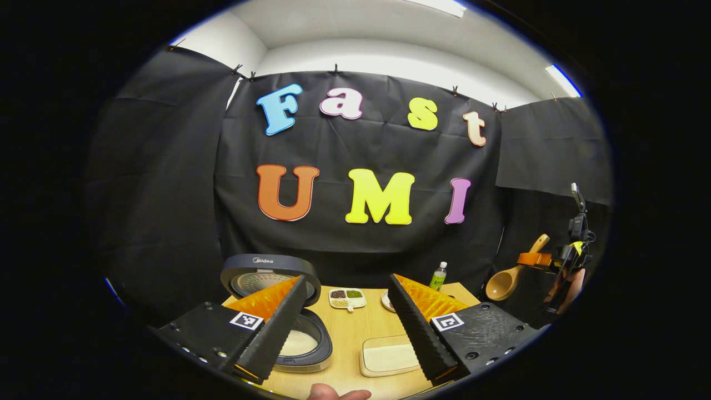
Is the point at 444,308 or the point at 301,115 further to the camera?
the point at 301,115

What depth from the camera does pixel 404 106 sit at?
78.9 centimetres

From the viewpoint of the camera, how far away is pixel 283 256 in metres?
0.289

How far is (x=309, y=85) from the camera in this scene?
0.740m

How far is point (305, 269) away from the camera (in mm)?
298

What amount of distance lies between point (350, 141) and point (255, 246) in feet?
2.506

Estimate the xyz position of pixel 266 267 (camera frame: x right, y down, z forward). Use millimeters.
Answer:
(-148, 125, 254)

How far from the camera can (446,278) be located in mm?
834

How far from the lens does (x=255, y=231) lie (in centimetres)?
77.2

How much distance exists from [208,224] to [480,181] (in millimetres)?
1482

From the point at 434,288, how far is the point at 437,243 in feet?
0.976

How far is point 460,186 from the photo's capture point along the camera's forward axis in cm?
84.1

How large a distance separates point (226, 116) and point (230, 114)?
25 millimetres

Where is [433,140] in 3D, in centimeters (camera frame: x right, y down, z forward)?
(42.1, -37.4, 82.6)

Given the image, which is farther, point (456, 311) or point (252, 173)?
point (252, 173)

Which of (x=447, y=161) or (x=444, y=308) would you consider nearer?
(x=444, y=308)

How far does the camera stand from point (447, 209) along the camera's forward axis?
84.7cm

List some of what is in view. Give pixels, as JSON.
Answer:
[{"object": "table", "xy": [356, 338]}]
